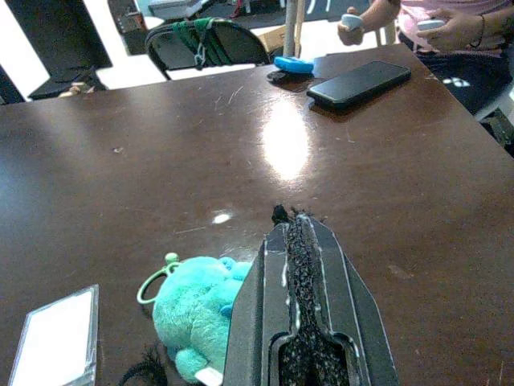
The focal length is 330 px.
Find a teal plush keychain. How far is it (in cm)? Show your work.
Pixel: (193, 309)
Edges: (172, 361), (200, 256)
Apparent span = √((200 - 172)² + (361 - 256)²) = 109 px
Physical span ≈ 7.5 cm
Depth = focal length · physical span / apparent span = 330 · 7.5 / 109 = 22.7 cm
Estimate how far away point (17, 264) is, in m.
0.33
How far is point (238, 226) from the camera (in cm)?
32.4
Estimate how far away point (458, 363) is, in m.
0.20
